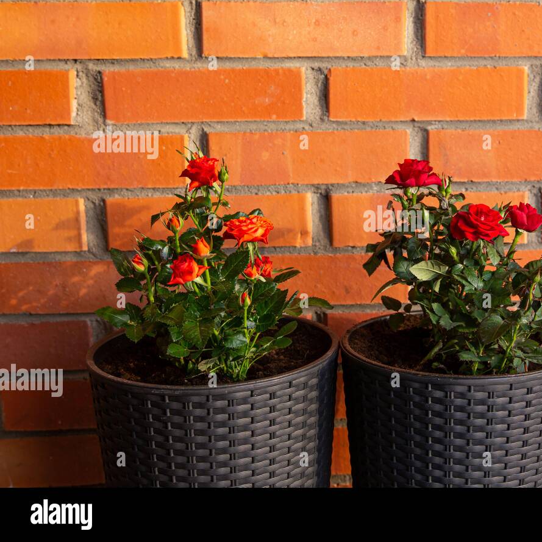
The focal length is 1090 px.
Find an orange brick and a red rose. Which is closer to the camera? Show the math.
Orange brick: pixel (271, 207), depth ≈ 138.0 cm
Red rose: pixel (414, 175), depth ≈ 120.5 cm
Comparison: 120.5 < 138.0
Answer: red rose
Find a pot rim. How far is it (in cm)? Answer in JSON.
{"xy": [202, 389], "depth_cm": 113.8}
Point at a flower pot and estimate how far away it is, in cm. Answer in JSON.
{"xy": [216, 426], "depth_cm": 114.8}
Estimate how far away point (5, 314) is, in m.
1.37
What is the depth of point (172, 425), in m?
1.15
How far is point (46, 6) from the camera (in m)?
1.32
